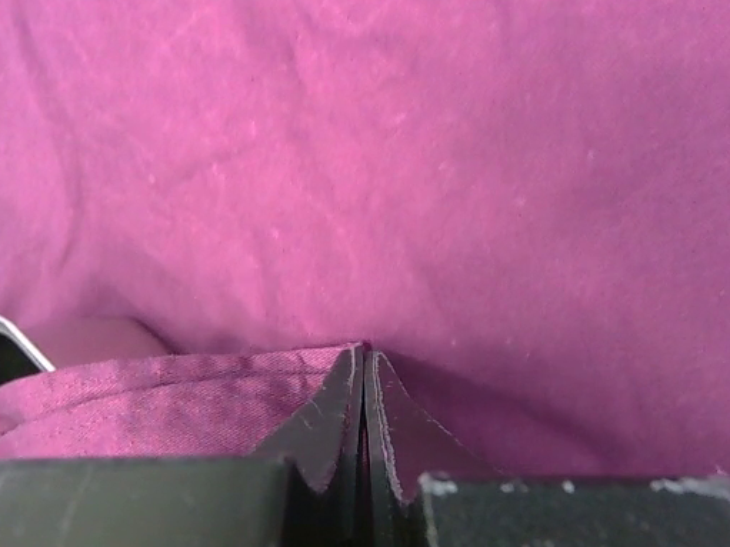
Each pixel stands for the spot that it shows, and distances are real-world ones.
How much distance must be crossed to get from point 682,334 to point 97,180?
0.19 metres

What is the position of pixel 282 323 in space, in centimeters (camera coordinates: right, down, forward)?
(-2.4, 1.5, 16.2)

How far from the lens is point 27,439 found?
166 mm

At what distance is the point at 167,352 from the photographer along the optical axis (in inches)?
7.28

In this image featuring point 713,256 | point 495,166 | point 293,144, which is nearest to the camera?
point 713,256

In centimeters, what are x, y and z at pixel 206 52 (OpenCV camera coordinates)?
(-4.7, -6.5, 16.8)

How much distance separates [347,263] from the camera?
0.15m

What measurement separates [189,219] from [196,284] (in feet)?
0.07

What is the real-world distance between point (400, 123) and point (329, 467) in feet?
0.29

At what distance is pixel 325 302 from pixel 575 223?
68mm

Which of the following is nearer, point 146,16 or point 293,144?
point 293,144

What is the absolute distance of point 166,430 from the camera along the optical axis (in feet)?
0.48

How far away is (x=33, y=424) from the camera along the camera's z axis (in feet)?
0.54

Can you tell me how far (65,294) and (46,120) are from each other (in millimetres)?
68

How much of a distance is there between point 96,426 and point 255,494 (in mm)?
142

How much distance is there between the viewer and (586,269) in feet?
0.39

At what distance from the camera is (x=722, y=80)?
0.337 feet

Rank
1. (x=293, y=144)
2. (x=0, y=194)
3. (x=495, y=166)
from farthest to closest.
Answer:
(x=0, y=194)
(x=293, y=144)
(x=495, y=166)

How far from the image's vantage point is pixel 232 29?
0.532 feet

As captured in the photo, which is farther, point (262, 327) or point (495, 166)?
point (262, 327)

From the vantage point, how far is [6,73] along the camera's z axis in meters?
0.23

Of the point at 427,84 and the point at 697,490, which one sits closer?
the point at 697,490

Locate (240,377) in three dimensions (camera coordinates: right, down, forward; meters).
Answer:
(-0.034, 0.029, 0.153)
